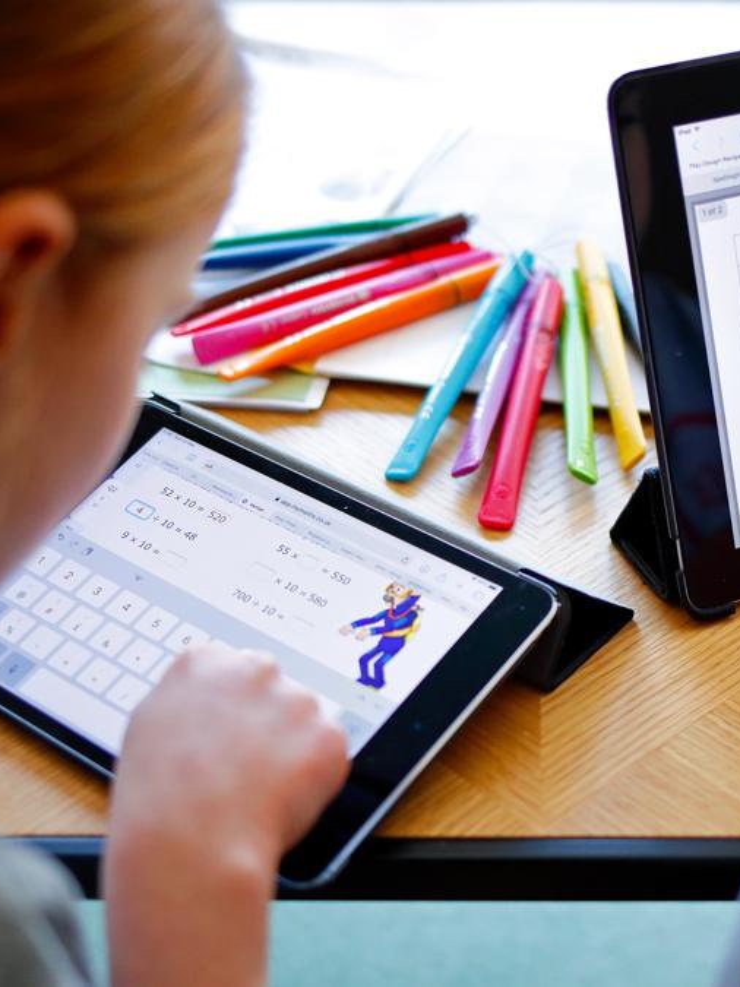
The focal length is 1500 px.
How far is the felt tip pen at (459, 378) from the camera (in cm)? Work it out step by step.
Opposite edges: (526, 251), (394, 482)
Actual size parallel to the image plane ≈ 15.0 cm
Apparent size = √((526 - 394)² + (482 - 251)²) = 266 px
Distance from the camera = focal length · actual size / apparent size = 1500 · 15.0 / 266 = 84.6 cm
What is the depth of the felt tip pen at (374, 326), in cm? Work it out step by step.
Opposite edges: (217, 375), (497, 271)
Actual size parallel to the image plane ≈ 17.7 cm
Apparent size = √((497 - 217)² + (375 - 271)²) = 299 px
Distance from the camera = focal length · actual size / apparent size = 1500 · 17.7 / 299 = 88.8 cm
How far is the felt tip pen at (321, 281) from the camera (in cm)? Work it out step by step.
Opposite edges: (172, 331), (465, 241)
Actual size parallel to the image plane ≈ 18.7 cm
Apparent size = √((465 - 172)² + (331 - 241)²) = 307 px
Distance from the camera = focal length · actual size / apparent size = 1500 · 18.7 / 307 = 91.4 cm
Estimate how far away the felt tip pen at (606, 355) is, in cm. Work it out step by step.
Opposite edges: (584, 239), (636, 466)
Actual size parallel to the image plane ≈ 13.2 cm
Apparent size = √((636 - 584)² + (466 - 239)²) = 233 px
Distance from the camera = focal length · actual size / apparent size = 1500 · 13.2 / 233 = 85.0 cm
